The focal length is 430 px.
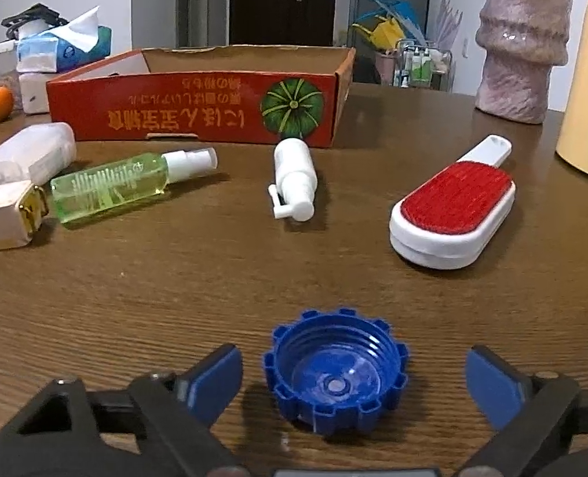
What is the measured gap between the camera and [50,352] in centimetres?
17.9

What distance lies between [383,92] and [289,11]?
430.2 cm

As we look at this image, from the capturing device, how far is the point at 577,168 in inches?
14.89

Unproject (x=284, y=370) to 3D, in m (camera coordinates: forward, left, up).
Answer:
(0.158, 0.004, -0.049)

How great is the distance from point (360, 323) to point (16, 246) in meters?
0.237

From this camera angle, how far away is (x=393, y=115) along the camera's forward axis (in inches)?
19.73

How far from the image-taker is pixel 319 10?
13.858ft

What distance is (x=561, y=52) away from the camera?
1.506 feet

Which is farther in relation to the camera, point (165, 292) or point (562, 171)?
point (562, 171)

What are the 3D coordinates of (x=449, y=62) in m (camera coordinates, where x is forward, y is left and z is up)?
(1.863, -0.723, 0.858)

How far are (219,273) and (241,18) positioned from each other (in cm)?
483.1

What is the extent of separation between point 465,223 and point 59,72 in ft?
1.932

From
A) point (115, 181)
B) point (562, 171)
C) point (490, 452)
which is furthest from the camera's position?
point (562, 171)

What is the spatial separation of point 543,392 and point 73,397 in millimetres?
101

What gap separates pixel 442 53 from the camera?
1858 mm

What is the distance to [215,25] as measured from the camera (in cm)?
416.4

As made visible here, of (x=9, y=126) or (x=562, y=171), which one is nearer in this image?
(x=562, y=171)

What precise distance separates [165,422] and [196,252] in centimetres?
18.0

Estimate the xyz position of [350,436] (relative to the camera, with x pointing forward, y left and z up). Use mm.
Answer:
(147, -19, -73)

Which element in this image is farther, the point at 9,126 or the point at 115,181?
the point at 9,126

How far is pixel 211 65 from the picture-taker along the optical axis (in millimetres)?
586

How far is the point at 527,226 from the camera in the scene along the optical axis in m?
0.278

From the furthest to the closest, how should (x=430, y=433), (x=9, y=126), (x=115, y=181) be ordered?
1. (x=9, y=126)
2. (x=115, y=181)
3. (x=430, y=433)
